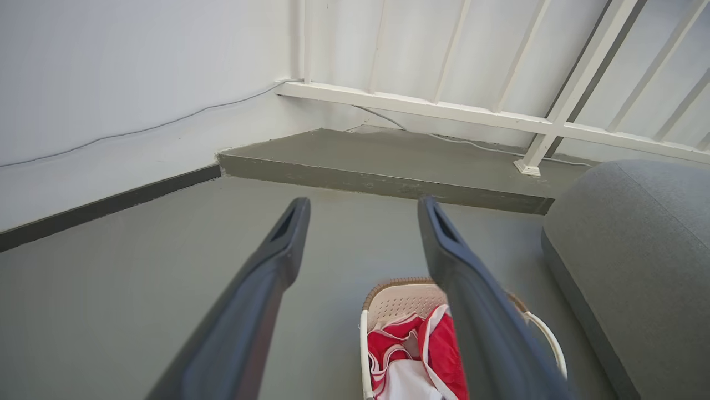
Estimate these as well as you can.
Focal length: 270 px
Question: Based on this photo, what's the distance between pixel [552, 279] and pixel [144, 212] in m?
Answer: 1.038 m.

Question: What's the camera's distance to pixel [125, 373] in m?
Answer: 0.411 m.

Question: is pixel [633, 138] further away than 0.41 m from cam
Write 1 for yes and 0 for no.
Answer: 1

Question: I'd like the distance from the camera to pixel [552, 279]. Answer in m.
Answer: 0.657 m.

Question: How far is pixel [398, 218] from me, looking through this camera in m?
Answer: 0.768 m.

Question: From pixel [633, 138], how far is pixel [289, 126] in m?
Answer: 1.122 m.

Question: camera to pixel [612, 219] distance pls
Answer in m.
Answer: 0.478 m.

